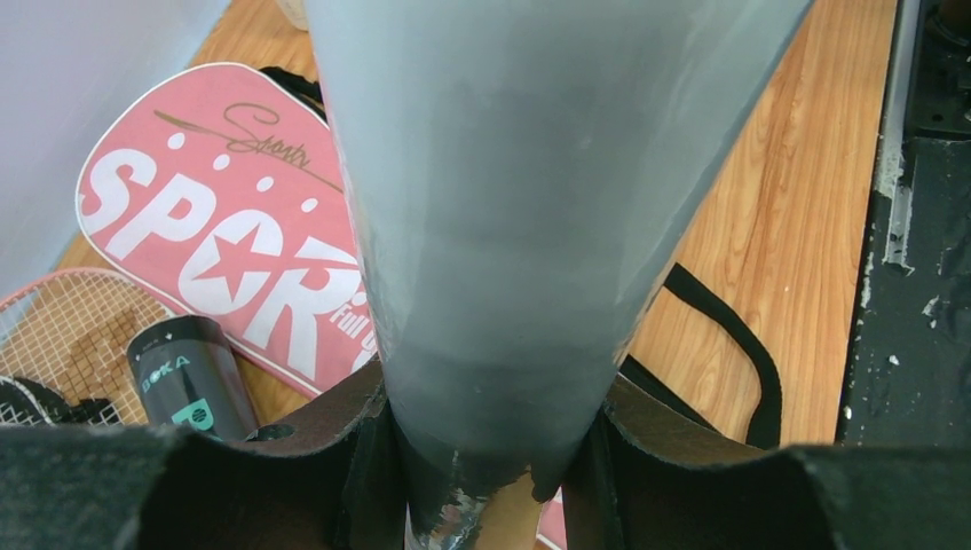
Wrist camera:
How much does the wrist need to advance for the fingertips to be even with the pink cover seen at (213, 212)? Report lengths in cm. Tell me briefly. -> About 26.4 centimeters along the axis.
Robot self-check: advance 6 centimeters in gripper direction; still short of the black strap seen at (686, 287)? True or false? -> true
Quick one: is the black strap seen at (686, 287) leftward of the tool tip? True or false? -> false
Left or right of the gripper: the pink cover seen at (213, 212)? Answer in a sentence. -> The answer is left.
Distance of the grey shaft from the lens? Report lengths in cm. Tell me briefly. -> Around 4.9 centimeters.
